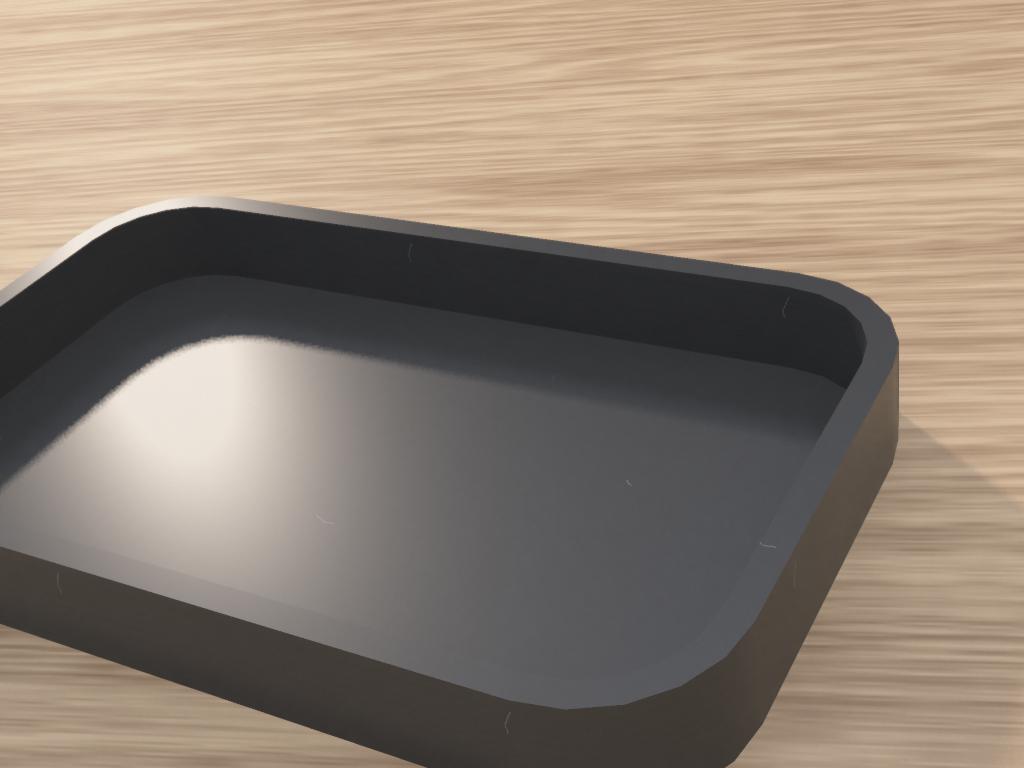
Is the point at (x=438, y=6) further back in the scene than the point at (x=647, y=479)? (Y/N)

Y

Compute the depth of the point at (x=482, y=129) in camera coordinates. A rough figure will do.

Its depth is about 19 inches.

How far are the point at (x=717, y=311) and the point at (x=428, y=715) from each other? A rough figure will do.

My estimate is 5 inches.

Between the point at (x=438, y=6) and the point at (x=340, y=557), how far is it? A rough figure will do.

About 13 inches, straight-line.

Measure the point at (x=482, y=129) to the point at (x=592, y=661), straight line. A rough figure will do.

I'd say 10 inches.

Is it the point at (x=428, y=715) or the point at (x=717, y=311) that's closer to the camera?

The point at (x=428, y=715), by the look of it.

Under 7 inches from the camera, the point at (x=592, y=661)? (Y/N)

N

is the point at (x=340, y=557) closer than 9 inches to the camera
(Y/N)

N

